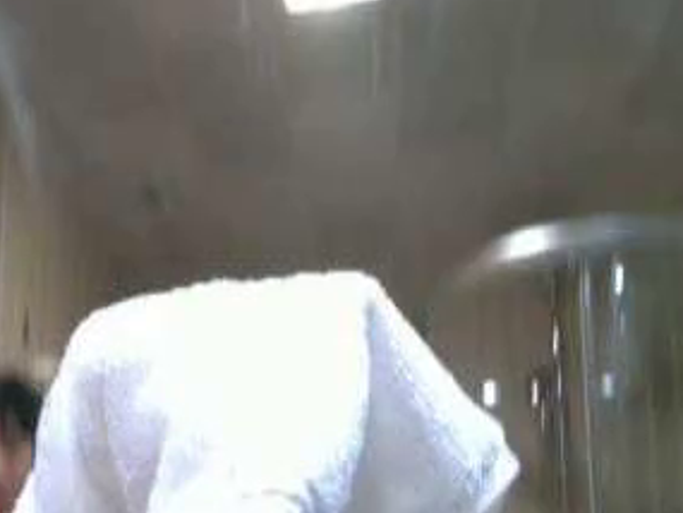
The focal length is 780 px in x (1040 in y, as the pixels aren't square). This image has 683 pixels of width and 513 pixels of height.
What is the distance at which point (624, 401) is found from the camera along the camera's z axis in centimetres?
208.9

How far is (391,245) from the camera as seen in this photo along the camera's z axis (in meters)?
2.843

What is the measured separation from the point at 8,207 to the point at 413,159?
1185 millimetres

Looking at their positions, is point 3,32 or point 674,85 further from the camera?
point 674,85

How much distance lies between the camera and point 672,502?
2085mm

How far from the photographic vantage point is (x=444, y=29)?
6.478 feet

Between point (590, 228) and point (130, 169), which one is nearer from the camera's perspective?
point (590, 228)

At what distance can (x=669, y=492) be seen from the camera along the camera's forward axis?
82.05 inches

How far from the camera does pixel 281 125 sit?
2215 millimetres

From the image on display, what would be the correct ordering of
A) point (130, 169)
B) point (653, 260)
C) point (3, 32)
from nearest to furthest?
1. point (3, 32)
2. point (653, 260)
3. point (130, 169)

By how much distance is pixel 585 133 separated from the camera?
2.368 meters

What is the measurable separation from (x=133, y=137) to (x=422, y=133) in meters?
0.829

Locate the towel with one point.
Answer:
[257,468]

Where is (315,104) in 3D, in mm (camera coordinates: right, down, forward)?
(-82, -307, 2151)

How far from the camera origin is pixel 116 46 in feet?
6.161

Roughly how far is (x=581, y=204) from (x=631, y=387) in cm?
74.6

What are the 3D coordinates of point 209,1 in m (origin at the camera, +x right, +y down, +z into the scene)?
(-0.311, -0.443, 1.805)

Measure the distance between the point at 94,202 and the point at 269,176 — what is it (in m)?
0.576
